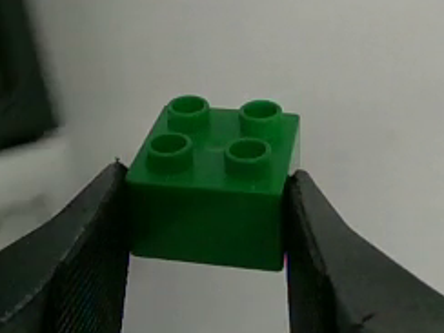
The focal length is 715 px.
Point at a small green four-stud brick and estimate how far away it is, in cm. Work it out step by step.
Position in the image: (214, 182)
Edge pixels: (128, 170), (284, 188)
Apparent size = sqrt((284 - 128)**2 + (188 - 170)**2) = 157 px
Real size ~ 3.1 cm
Depth = focal length * real size / apparent size = 715 * 3.1 / 157 = 14.1 cm
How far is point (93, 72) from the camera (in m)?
0.372
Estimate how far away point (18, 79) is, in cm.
23.3
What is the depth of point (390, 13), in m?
0.433
